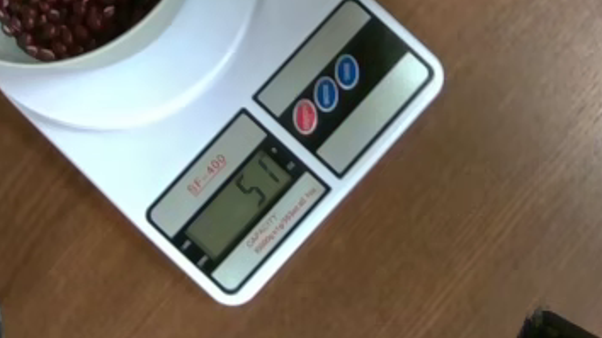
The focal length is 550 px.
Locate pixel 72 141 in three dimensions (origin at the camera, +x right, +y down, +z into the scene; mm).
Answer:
(-107, -13, 251)

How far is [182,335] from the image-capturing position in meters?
0.266

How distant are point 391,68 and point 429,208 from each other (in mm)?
69

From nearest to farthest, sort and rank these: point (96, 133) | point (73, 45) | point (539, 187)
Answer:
point (73, 45)
point (96, 133)
point (539, 187)

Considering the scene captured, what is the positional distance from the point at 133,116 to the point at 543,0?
209mm

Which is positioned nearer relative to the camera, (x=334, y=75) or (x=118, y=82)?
(x=118, y=82)

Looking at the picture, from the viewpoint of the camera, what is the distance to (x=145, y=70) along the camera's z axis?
236 millimetres

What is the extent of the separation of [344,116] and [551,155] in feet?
0.338

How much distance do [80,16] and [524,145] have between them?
0.700 feet

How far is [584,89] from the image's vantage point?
275 mm

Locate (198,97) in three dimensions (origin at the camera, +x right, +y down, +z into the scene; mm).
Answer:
(-47, -33, 250)

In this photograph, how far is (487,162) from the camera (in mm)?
272

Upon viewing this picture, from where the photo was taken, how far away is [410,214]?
0.886ft

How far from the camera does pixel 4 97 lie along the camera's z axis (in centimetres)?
28.0

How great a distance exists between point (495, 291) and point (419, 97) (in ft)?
0.320

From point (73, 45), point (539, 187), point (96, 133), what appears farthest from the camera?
point (539, 187)

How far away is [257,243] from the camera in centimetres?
25.3

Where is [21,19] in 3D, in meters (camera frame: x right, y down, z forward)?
(-0.122, -0.065, 0.231)

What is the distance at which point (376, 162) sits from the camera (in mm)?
273

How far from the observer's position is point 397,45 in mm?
259

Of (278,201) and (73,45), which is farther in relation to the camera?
(278,201)

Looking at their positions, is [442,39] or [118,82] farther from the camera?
[442,39]

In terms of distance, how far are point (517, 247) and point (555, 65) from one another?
9.1 centimetres
